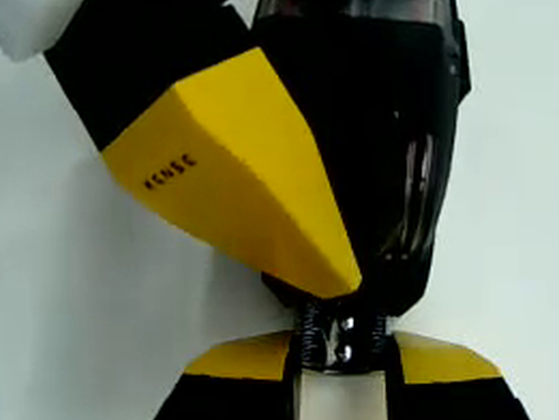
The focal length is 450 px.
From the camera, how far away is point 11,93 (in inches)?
7.92

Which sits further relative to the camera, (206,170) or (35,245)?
(35,245)

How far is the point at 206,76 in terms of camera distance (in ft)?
0.204

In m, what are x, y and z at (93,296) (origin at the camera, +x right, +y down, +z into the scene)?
(-0.065, 0.033, 0.150)

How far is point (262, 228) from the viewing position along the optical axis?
76 mm

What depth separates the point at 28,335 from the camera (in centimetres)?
14.6

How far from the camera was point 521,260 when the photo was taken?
13.1cm

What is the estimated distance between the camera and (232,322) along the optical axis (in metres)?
0.140

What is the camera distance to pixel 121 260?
0.506ft

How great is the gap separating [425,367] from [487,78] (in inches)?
4.81

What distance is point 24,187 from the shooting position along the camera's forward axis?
0.174 meters

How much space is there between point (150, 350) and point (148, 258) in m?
0.032

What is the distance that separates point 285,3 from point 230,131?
39 mm

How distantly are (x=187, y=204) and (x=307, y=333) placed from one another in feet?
0.191

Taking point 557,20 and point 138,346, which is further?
point 557,20

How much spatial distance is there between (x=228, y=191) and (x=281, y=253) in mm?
17

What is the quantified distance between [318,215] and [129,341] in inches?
3.72

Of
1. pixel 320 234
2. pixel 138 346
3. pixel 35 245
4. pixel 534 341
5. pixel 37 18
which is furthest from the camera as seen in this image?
pixel 35 245

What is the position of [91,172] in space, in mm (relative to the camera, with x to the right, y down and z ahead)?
(-76, -12, 172)

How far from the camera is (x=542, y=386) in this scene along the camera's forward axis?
0.375 ft

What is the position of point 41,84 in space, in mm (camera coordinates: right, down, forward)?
(-121, -56, 200)

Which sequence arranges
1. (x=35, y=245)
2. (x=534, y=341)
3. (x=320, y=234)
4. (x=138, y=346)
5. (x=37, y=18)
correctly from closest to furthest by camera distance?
(x=37, y=18) → (x=320, y=234) → (x=534, y=341) → (x=138, y=346) → (x=35, y=245)

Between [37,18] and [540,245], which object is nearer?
[37,18]
